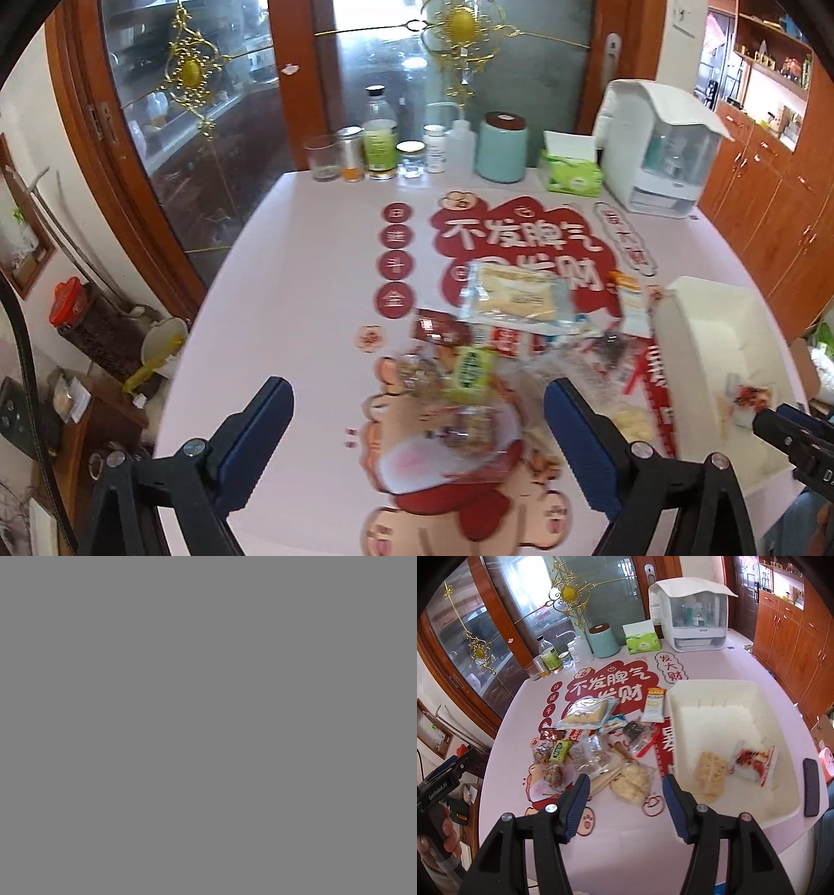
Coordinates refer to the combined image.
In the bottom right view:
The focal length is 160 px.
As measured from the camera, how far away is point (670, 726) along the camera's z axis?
36.8 centimetres

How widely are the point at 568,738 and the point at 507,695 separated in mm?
1538

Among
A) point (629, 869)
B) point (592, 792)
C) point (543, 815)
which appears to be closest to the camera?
point (543, 815)

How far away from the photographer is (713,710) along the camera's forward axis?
35.9cm

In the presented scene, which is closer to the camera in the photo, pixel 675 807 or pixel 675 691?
pixel 675 807

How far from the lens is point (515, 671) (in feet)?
4.83

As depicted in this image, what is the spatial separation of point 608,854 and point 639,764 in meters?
0.20

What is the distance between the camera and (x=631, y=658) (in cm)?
57.1

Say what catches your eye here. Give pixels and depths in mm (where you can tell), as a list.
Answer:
- white tray [717,691]: 325 mm
- dark phone [811,786]
- green packet [559,750]: 377 mm
- green tissue box [642,642]: 540 mm
- red-and-white packet [753,764]: 222 mm
- pale puffed snack [630,787]: 277 mm

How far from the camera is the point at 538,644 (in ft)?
1.99

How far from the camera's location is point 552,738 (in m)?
0.40

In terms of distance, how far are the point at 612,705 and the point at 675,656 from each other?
330 millimetres

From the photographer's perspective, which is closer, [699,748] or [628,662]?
[699,748]

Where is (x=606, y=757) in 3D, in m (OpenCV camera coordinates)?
(-0.036, 0.041, 0.299)

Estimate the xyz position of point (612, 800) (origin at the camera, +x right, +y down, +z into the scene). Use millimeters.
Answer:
(-27, 131, 303)

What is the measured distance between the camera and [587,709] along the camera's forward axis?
402 millimetres

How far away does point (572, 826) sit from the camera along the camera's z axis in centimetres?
7.4

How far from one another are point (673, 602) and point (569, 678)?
1.605 ft
